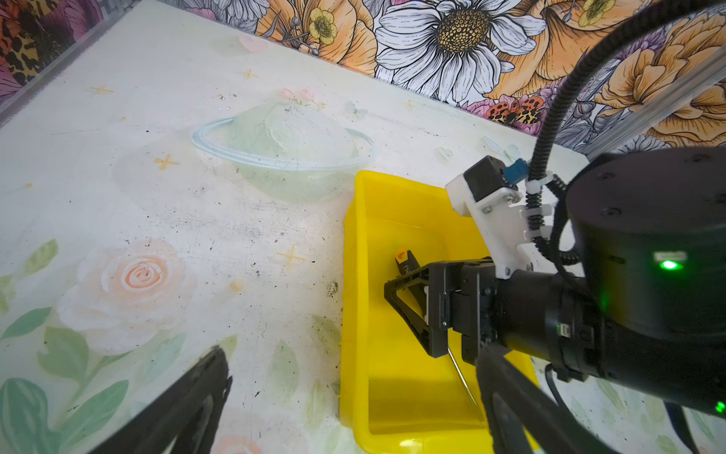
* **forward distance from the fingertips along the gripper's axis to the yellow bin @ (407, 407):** 0.086 meters
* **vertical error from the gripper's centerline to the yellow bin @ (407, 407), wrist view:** 0.182 meters down
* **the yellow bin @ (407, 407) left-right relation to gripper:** Right
